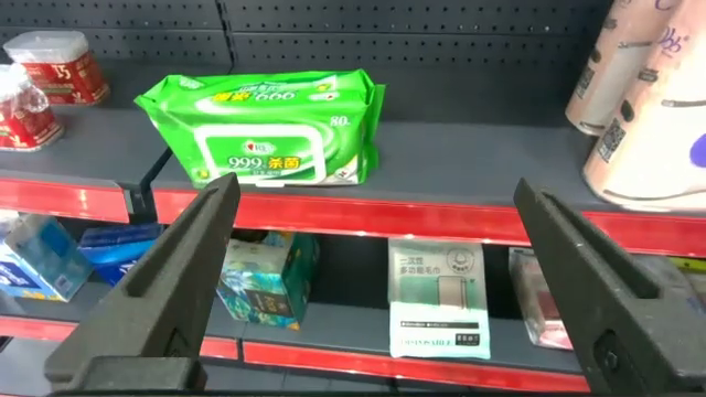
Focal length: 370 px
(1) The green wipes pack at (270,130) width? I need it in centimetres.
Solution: roughly 10.5 cm
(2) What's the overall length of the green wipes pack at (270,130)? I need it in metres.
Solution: 0.197 m.
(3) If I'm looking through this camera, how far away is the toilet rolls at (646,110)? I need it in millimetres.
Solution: Depth: 288 mm.
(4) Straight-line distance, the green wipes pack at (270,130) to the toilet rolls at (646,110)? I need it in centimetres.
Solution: Approximately 30.4 cm.
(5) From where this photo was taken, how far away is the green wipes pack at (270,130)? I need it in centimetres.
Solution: The depth is 31.0 cm.
